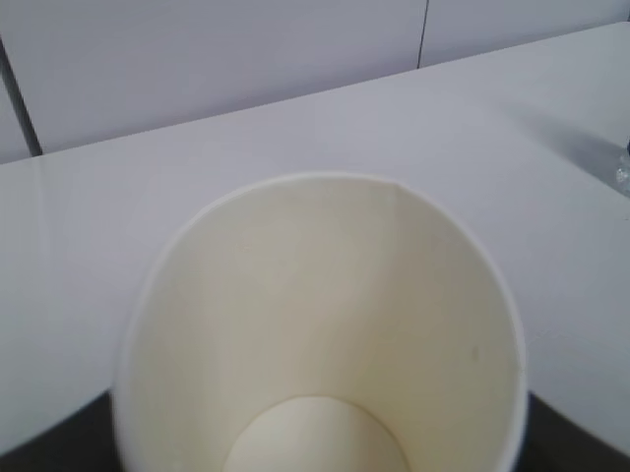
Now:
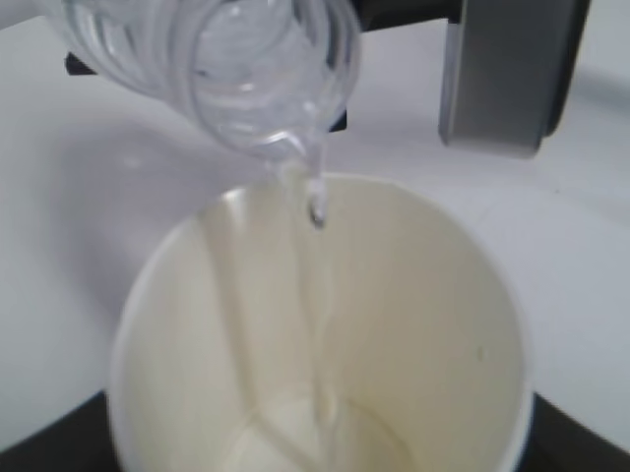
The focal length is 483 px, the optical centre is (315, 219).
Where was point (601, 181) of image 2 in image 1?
out of view
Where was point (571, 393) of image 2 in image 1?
out of view
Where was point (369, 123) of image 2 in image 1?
out of view
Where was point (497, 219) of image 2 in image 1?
out of view
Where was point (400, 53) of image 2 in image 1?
out of view
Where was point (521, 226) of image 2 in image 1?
out of view
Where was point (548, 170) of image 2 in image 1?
out of view
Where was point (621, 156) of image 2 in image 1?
out of view
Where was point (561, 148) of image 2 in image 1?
out of view
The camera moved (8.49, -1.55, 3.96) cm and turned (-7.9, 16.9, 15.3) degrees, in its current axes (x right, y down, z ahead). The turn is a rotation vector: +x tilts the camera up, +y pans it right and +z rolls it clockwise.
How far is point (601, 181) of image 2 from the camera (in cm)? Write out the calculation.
Match in image 1: out of view, so can't triangulate
Depth: about 27.4 cm
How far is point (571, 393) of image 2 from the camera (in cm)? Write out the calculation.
Match in image 1: out of view, so can't triangulate
Depth: about 18.6 cm
